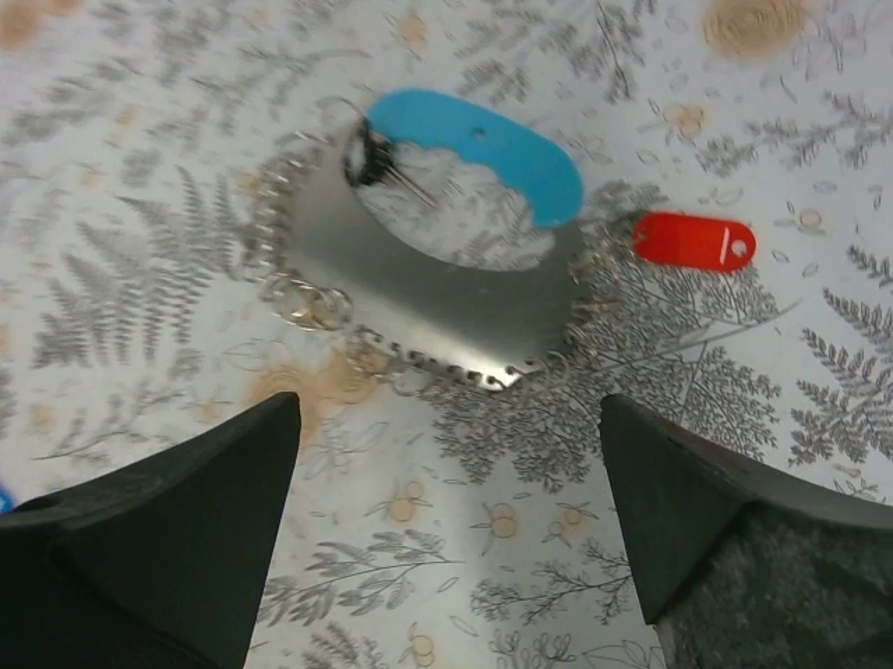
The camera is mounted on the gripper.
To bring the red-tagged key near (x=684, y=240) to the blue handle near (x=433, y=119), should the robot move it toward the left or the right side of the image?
left
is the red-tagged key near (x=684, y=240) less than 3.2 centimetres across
Yes
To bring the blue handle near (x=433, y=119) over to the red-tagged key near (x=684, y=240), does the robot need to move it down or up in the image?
down
